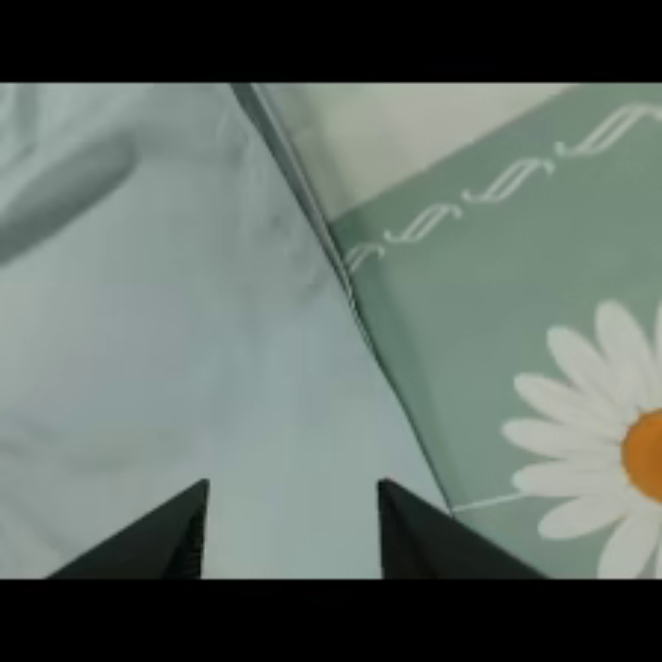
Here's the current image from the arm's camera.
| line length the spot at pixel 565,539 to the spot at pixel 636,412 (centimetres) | 6.0 |
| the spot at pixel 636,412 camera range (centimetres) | 23.8 |
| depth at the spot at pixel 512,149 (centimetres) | 24.1 |
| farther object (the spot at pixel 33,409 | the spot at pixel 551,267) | spot at pixel 33,409 |
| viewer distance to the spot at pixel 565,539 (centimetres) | 26.5 |
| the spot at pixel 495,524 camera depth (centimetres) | 28.2 |
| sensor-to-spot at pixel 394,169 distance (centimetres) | 26.7 |
